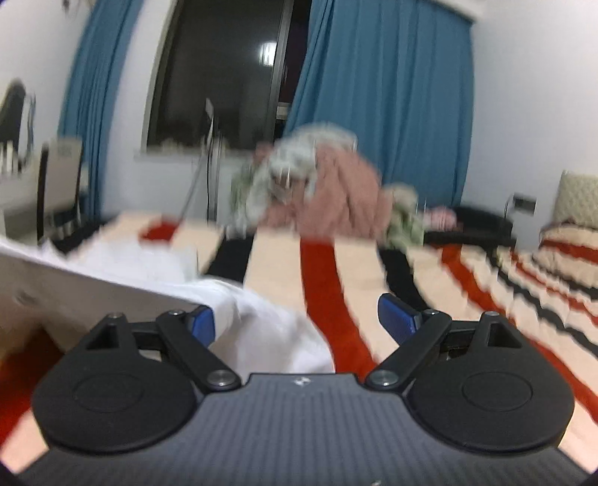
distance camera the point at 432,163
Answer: The point at 432,163 sits about 189.0 cm away.
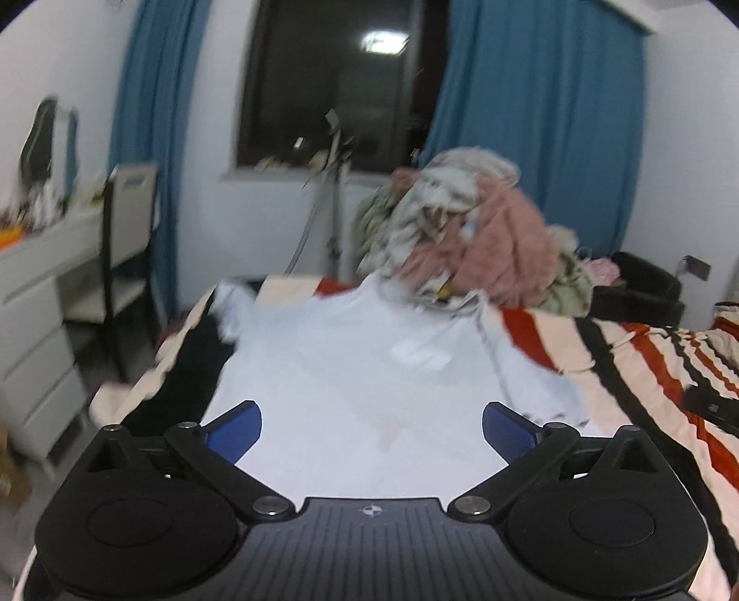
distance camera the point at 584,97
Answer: The point at 584,97 sits about 142.4 cm away.
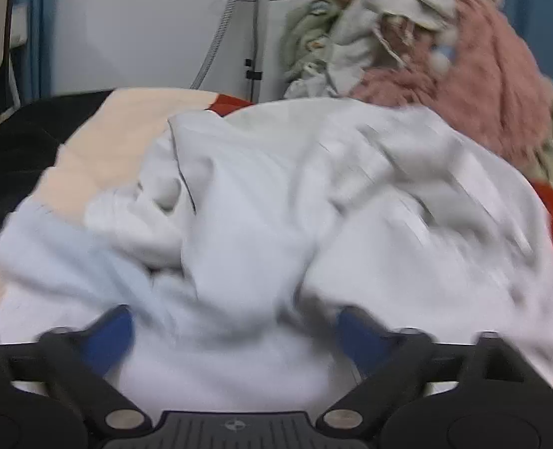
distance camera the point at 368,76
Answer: The point at 368,76 sits about 98.5 cm away.
